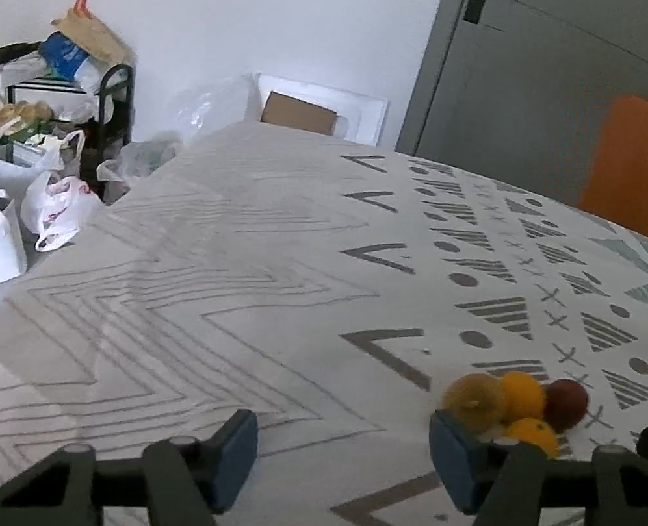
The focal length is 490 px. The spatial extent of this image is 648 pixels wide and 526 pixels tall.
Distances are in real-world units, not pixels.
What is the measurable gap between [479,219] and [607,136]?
44.3cm

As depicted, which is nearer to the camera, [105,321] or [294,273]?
[105,321]

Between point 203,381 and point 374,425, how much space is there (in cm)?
7.1

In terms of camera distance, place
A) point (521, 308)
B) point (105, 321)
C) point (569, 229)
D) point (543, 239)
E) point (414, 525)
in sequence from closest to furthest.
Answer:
point (414, 525) < point (105, 321) < point (521, 308) < point (543, 239) < point (569, 229)

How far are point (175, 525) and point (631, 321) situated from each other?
1.101ft

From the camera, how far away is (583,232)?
426 millimetres

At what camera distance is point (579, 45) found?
1.386 meters

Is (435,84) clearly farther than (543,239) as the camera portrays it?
Yes

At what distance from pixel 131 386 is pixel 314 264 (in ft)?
0.423

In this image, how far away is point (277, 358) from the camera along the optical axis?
0.666 ft

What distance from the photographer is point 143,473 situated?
8.4 centimetres

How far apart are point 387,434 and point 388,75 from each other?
155.2 cm

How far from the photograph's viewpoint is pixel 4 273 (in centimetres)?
118.4

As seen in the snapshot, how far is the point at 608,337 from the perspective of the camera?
0.277 meters

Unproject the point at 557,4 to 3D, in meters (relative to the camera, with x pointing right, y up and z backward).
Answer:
(0.766, 0.897, -1.328)

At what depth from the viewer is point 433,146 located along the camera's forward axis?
1651 millimetres

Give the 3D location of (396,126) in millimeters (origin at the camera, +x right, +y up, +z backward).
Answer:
(249, 481, -1635)

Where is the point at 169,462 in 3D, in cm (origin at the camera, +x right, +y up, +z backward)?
(-3.1, -3.9, -8.7)

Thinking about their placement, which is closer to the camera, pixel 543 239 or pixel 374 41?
pixel 543 239

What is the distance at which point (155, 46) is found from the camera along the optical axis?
5.117 feet

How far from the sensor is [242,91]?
1.491 meters

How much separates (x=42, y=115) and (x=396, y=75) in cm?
127.6

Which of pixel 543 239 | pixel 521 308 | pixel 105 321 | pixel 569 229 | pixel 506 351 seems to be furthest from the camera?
pixel 569 229
